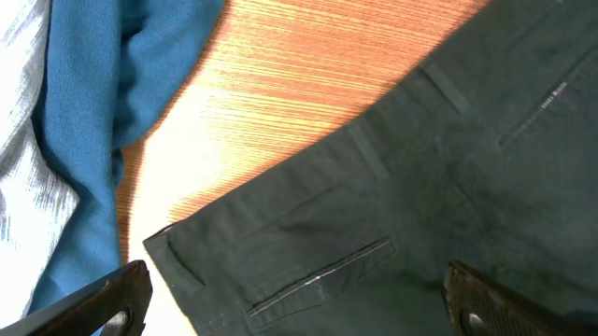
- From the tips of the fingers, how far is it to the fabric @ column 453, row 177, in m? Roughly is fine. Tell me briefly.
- Around 0.20 metres, I'd say.
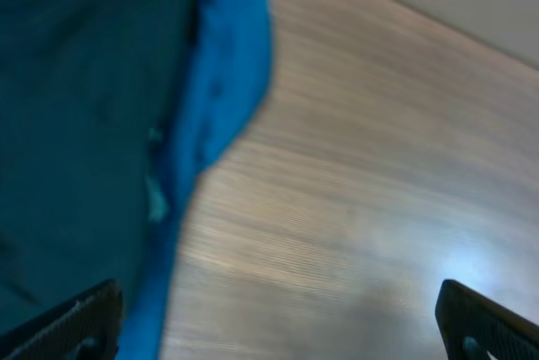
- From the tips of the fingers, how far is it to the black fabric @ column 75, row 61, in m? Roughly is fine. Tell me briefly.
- Around 0.26 metres, I'd say.
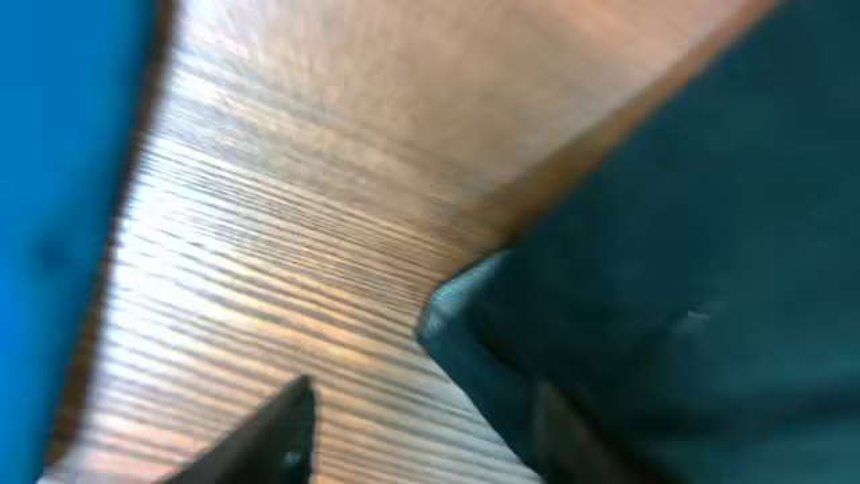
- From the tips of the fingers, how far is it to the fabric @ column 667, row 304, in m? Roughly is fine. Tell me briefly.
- Around 0.14 metres, I'd say.
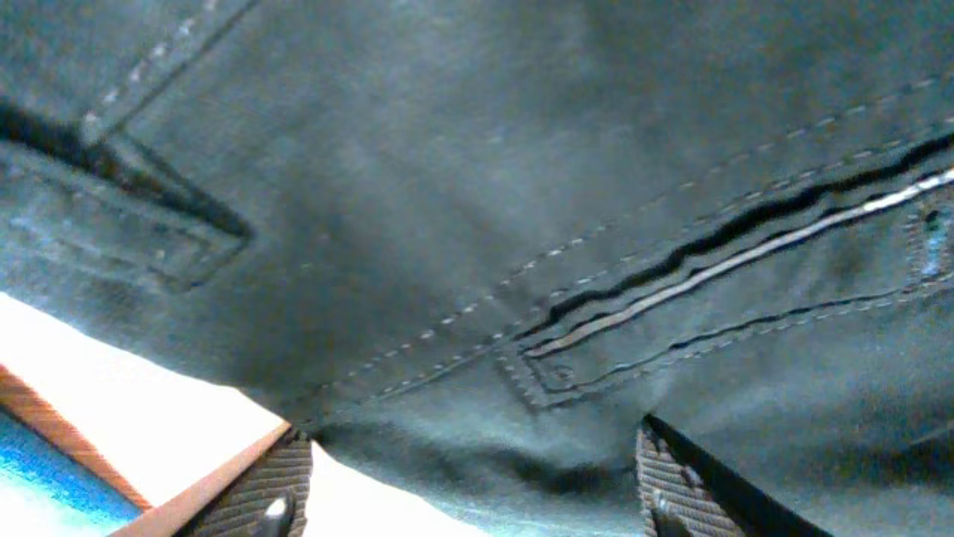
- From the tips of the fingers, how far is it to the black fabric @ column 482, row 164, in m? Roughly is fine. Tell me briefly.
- Around 0.06 metres, I'd say.
